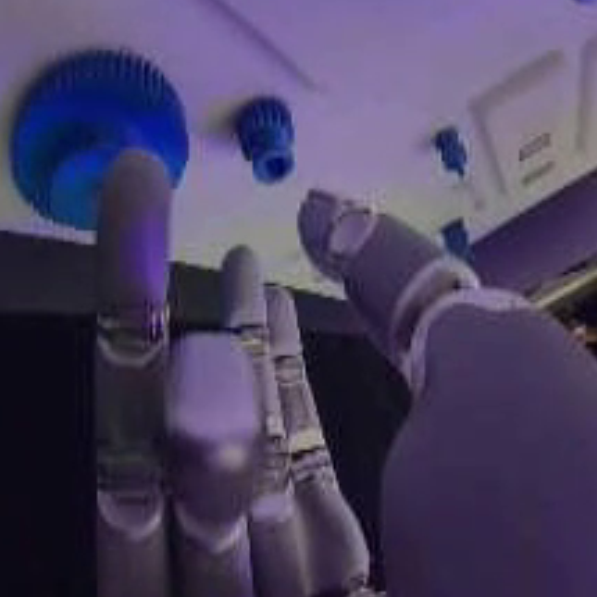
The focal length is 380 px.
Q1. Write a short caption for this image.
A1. Robot hand reaching toward blue gears

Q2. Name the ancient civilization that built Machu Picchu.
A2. The Inca civilization built Machu Picchu.

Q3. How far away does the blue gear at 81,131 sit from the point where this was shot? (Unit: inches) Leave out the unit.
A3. 4.2

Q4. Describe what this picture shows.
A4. A robotic hand with jointed fingers reaches toward a pale surface holding a large blue gear and several smaller blue parts, all under purplish light.

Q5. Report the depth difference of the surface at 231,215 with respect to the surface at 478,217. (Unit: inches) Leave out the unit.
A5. -3.8

